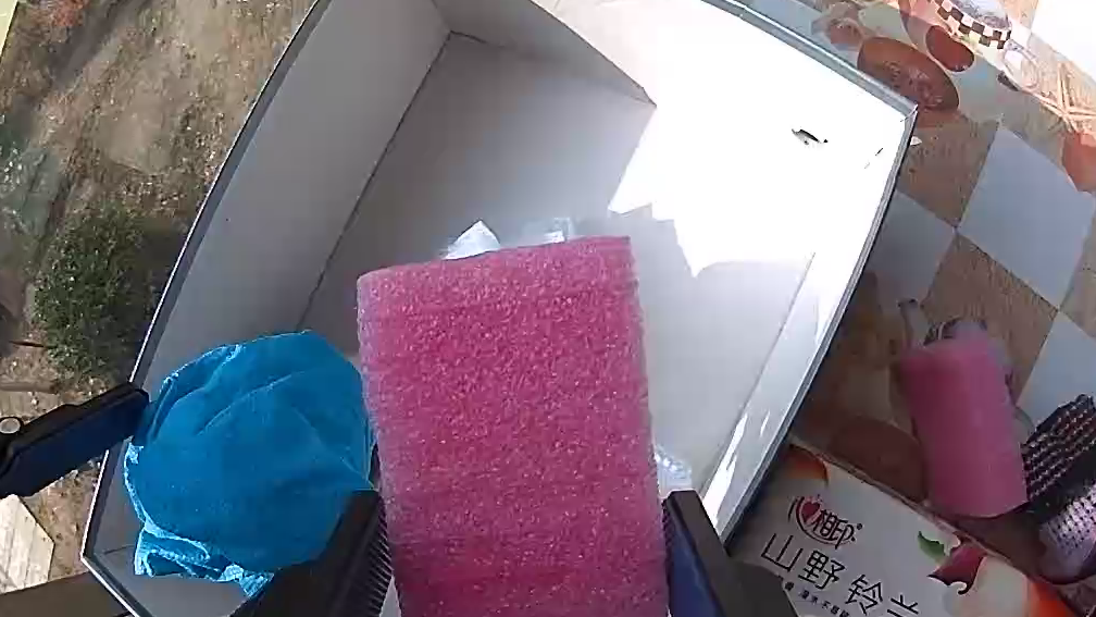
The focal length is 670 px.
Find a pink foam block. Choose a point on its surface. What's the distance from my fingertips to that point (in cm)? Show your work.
Where the fingertips would meet: at (530, 520), depth ≈ 12.9 cm
Pink foam block: at (502, 369), depth ≈ 10.8 cm
Ahead = object depth - fingertip depth = 10.8 - 12.9 = -2.1 cm
Right of the fingertips ≈ -0.5 cm
Down from the fingertips ≈ -3.1 cm
Distance = √(ahead² + right² + down²) = √((-2.1)² + (-0.5)² + (-3.1)²) = 3.8 cm
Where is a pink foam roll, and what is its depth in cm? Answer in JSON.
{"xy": [955, 383], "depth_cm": 21.1}
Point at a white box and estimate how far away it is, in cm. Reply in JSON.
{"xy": [508, 79], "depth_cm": 29.5}
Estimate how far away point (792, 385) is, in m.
0.185
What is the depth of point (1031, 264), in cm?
23.9
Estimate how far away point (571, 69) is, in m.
0.286
